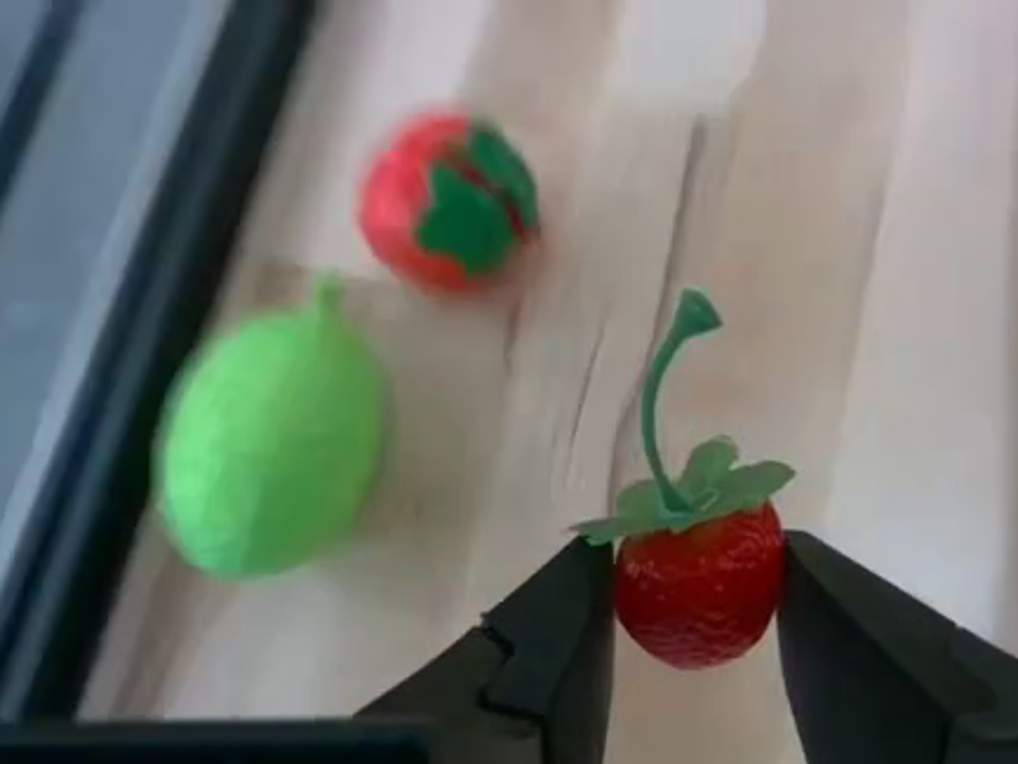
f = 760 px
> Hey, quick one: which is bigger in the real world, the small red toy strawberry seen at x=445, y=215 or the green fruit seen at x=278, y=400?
the green fruit
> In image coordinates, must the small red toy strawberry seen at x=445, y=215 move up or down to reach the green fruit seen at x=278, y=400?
down
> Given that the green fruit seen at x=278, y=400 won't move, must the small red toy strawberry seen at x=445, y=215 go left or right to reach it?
left
